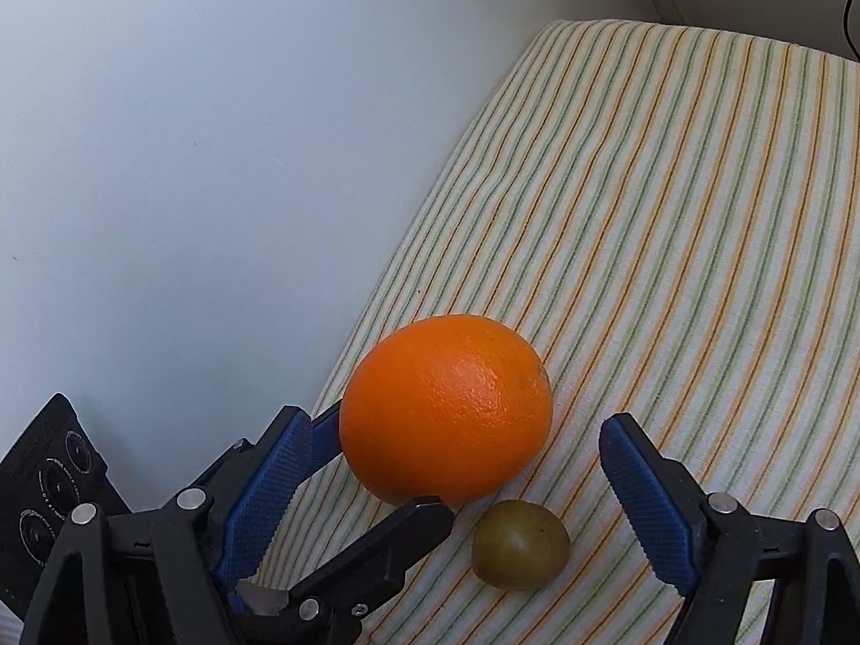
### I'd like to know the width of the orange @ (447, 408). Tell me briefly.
Close to 0.066 meters.

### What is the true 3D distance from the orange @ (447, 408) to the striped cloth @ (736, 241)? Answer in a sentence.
It comes to 0.105 meters.

